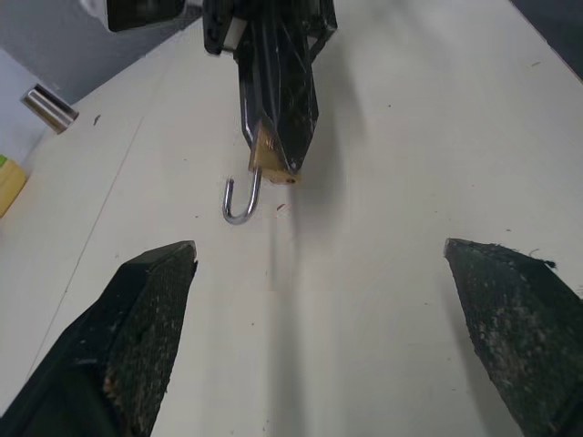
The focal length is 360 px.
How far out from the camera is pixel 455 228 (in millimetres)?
156

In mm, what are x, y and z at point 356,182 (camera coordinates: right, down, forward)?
(37, -22, 204)

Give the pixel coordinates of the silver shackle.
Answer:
(253, 196)

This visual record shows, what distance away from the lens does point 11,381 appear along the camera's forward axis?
281mm

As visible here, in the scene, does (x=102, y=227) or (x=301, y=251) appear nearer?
(x=301, y=251)

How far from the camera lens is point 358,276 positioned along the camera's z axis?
170 millimetres

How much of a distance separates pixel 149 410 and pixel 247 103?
127 millimetres

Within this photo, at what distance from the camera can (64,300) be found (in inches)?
12.18

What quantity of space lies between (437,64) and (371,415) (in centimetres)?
20.4

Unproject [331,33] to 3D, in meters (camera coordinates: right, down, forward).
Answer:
(0.019, -0.088, 0.166)

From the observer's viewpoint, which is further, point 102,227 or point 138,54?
point 138,54

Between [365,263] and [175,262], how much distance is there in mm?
106

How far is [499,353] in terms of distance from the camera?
0.076m

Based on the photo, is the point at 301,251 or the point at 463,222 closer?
the point at 463,222

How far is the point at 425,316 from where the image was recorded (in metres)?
0.143

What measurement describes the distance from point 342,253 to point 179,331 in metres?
0.108

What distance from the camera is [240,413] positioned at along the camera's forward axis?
0.162 metres

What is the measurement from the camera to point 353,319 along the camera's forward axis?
15.9 cm
